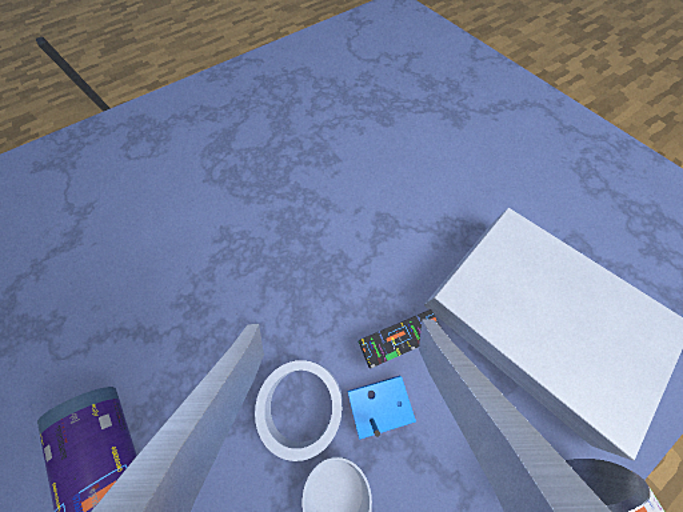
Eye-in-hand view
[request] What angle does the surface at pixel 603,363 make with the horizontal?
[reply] 0 deg
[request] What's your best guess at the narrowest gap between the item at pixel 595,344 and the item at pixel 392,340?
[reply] 0.6cm
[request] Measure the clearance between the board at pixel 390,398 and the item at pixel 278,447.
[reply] 0.8cm
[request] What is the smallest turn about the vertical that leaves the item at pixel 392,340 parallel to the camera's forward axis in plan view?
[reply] 71 deg
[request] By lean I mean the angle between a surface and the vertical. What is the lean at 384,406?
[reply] 90 deg
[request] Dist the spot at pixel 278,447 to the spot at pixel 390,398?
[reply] 13.2cm
